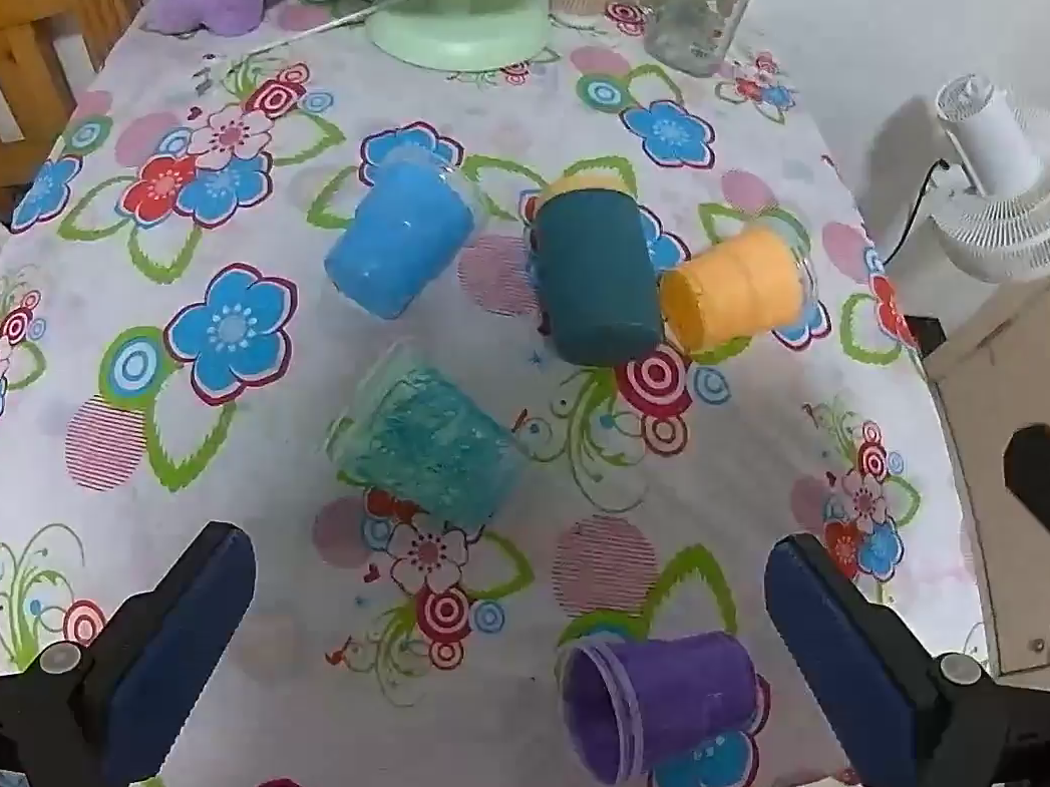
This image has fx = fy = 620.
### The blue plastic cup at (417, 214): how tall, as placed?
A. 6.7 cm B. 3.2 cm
A

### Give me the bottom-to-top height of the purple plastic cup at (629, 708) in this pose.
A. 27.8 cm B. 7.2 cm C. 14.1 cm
B

